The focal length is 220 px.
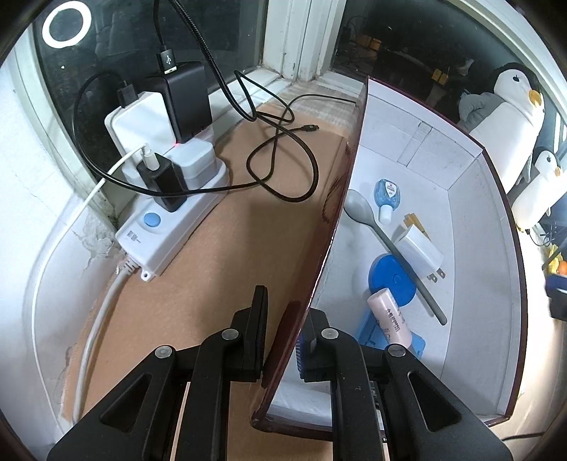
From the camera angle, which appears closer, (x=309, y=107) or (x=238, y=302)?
(x=238, y=302)

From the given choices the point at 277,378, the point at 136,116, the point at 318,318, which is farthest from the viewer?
the point at 136,116

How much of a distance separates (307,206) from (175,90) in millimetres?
163

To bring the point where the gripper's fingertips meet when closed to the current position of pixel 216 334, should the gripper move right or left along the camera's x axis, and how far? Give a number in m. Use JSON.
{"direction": "left", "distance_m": 0.025}

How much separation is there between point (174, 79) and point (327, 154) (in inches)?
7.90

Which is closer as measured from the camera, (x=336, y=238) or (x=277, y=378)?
(x=277, y=378)

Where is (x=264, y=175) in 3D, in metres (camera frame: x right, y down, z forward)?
(-0.017, -0.065, 0.233)

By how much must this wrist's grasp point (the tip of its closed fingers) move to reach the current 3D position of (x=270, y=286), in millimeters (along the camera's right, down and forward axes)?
(-8, 8, 47)

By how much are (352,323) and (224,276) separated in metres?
0.11

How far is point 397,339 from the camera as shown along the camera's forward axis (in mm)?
140

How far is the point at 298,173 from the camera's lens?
0.24 meters

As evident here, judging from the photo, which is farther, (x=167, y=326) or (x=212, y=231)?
(x=212, y=231)

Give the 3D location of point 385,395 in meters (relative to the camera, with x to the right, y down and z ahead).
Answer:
(0.038, 0.057, 0.055)

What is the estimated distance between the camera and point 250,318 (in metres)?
0.09

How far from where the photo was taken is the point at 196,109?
0.503ft

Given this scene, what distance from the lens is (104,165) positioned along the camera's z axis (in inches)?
6.44

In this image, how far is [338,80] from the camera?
372 mm

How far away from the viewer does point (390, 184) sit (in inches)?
8.71

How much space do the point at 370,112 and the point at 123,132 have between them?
0.27 metres

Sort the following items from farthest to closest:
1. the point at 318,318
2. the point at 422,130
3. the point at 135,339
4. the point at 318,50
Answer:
the point at 318,50, the point at 422,130, the point at 135,339, the point at 318,318

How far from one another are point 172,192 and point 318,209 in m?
0.14

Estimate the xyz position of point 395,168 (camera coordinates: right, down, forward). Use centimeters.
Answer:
(16.2, -9.3, 26.5)

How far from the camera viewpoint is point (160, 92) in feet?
0.40

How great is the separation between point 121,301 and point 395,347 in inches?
8.09

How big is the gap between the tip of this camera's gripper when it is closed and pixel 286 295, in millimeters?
46

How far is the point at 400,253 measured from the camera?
185 mm

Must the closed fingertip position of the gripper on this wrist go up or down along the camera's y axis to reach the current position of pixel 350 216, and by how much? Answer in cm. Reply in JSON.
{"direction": "up", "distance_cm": 5.3}
